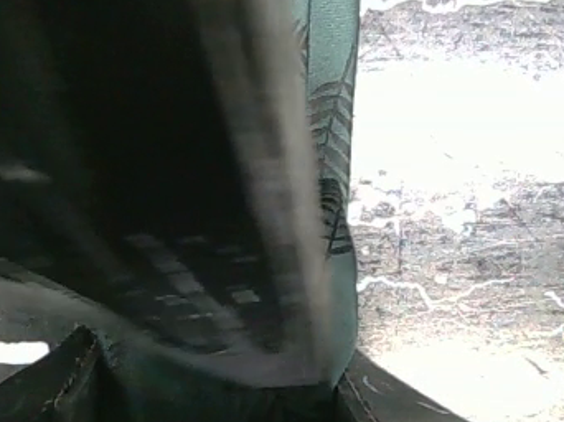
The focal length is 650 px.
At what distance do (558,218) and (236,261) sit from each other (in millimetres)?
106

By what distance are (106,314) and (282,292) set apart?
0.024 m

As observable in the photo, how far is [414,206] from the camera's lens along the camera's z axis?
153 millimetres

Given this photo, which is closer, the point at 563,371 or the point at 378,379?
the point at 378,379

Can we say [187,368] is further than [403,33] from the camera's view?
No

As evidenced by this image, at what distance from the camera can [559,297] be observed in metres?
0.156

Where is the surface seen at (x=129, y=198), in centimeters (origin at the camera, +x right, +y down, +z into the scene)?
(-1.6, -0.1, 6.5)

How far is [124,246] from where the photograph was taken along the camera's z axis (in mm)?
71

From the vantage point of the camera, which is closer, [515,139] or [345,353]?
[345,353]

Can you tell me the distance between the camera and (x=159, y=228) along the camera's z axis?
6.9cm

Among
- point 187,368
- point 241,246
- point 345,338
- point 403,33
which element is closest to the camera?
point 241,246

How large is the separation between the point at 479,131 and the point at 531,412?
0.069 m

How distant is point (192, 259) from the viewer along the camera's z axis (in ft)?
0.242

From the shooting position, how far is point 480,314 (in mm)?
156

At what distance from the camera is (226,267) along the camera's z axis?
0.075m

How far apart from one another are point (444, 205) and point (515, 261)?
0.071 feet

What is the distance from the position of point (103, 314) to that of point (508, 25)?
0.375ft

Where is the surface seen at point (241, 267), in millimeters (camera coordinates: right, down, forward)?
(-5, 7, 75)

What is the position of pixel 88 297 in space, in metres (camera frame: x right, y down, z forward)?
(-0.025, 0.011, 0.080)

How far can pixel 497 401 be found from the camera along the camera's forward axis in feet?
0.517

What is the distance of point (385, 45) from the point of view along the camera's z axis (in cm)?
14.9

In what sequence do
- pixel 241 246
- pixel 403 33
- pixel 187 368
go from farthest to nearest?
pixel 403 33, pixel 187 368, pixel 241 246

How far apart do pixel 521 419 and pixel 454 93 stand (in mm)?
80
